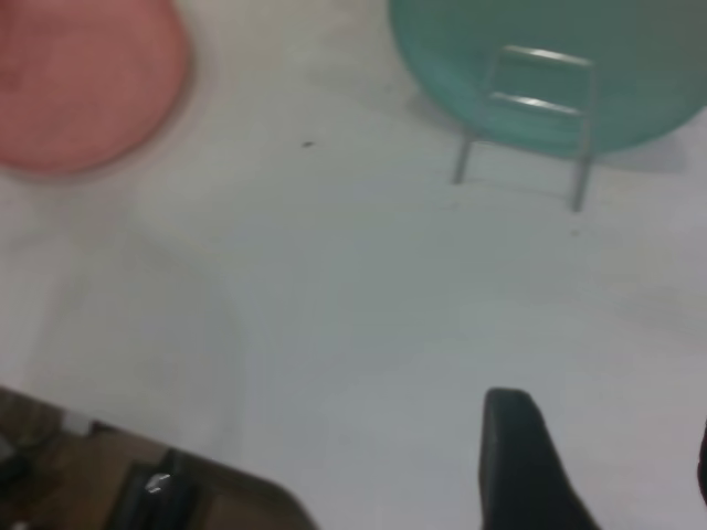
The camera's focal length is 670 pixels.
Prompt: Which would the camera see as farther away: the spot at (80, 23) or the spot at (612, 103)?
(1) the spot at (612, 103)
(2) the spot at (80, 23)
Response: (2)

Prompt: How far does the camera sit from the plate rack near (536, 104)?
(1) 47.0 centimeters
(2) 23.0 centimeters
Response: (1)

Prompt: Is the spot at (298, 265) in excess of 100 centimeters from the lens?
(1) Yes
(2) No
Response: (2)

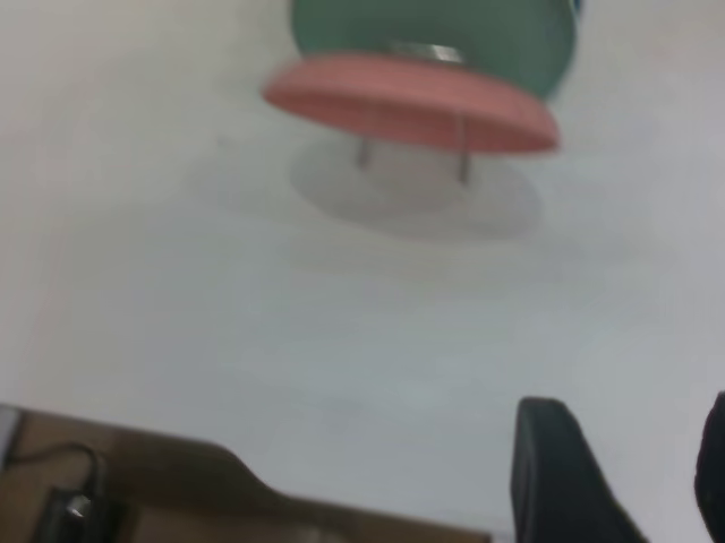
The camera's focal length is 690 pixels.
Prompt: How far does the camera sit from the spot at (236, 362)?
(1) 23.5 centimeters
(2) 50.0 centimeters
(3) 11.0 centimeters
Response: (2)

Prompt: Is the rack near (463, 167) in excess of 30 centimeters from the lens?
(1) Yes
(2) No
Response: (1)

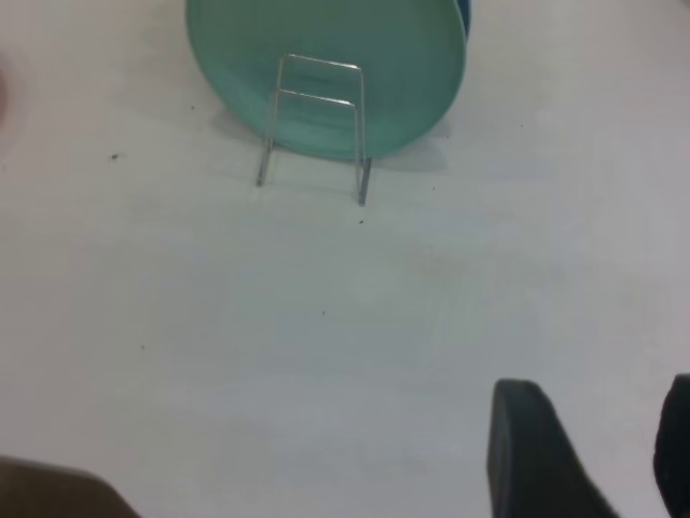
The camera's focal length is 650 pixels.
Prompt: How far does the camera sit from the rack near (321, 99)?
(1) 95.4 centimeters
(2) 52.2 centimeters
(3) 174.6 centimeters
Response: (2)

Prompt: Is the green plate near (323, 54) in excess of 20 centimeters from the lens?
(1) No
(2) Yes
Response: (2)

